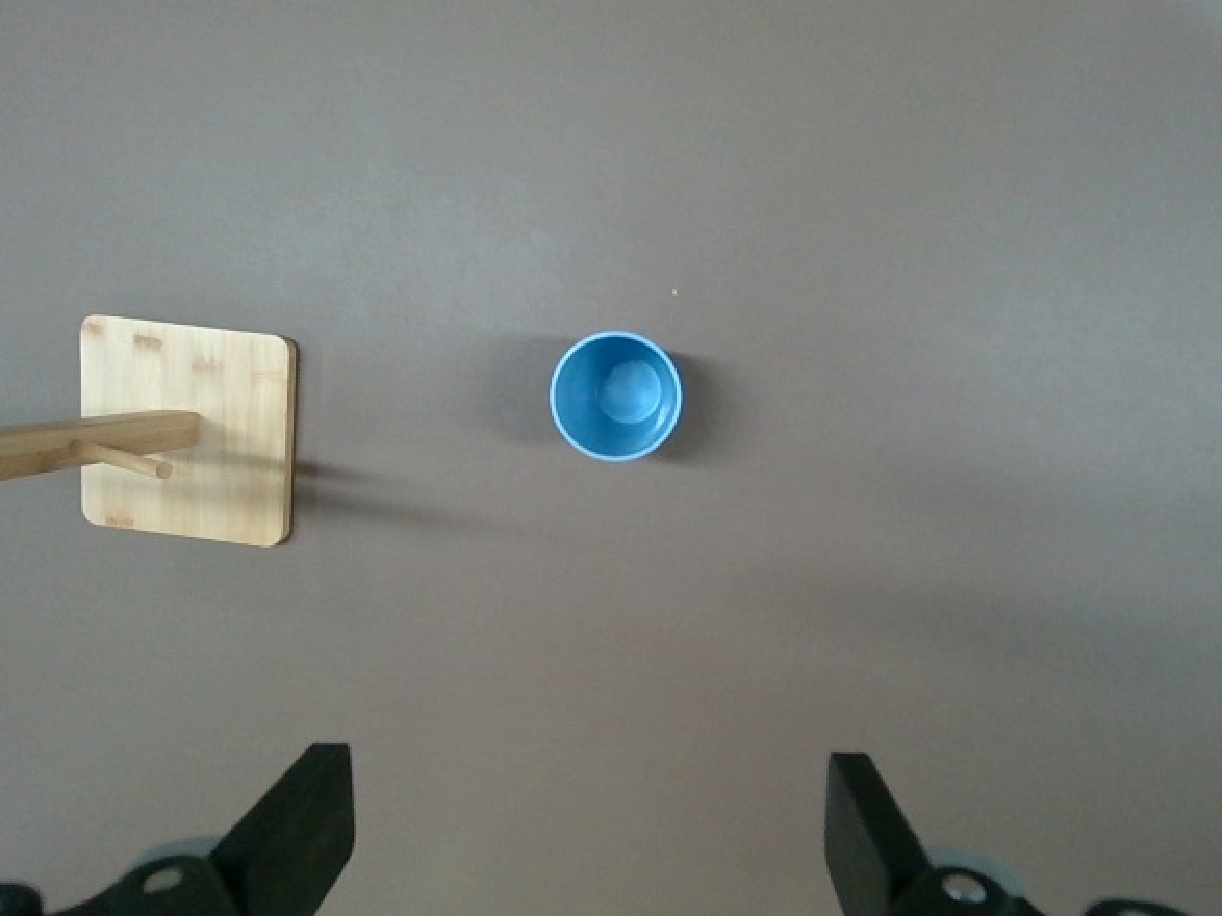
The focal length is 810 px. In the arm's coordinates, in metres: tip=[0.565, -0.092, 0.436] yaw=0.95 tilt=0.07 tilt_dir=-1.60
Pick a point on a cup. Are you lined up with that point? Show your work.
Cup: pixel (615, 396)
Going straight down, the gripper lands at: (660, 501)
Gap right in the image ≈ -0.031 m
Gap up in the image ≈ 0.078 m
Image right, in the arm's axes = (cos(yaw), sin(yaw)) = (cos(0.95), sin(0.95)) = (0.582, 0.813)
Image up, in the arm's axes = (-sin(yaw), cos(yaw)) = (-0.813, 0.582)
Move = gap right × image right + gap up × image up = -0.031 × (0.582, 0.813) + 0.078 × (-0.813, 0.582) = (-0.081, 0.020) m
Target = tip + move = (0.565, -0.092) + (-0.081, 0.020) = (0.484, -0.072) m
Distance to move = √((-0.081)² + 0.020²) = 0.083 m
Lined up (within 0.02 m)? 0.083 ≥ 0.02, so no
